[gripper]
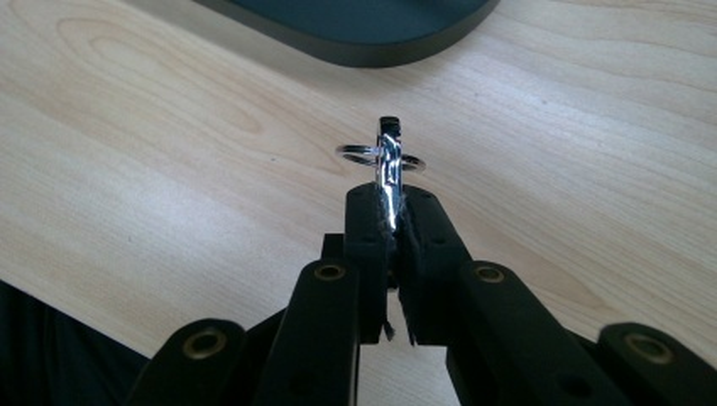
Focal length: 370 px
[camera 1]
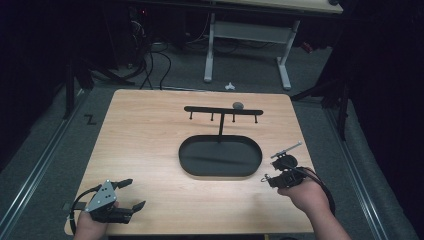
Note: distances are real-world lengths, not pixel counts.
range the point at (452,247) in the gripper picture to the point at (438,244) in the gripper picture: 0.3 cm.
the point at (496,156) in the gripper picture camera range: 18.0 cm.
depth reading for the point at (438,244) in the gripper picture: 7.9 cm.
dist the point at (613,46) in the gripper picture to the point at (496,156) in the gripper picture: 7.6 cm.
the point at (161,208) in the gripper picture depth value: 19.3 cm.
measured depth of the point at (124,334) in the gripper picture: 19.5 cm.
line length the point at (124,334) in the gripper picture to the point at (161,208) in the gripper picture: 7.1 cm.
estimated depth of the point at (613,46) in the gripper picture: 17.5 cm.
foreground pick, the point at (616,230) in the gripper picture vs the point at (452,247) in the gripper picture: The point at (452,247) in the gripper picture.
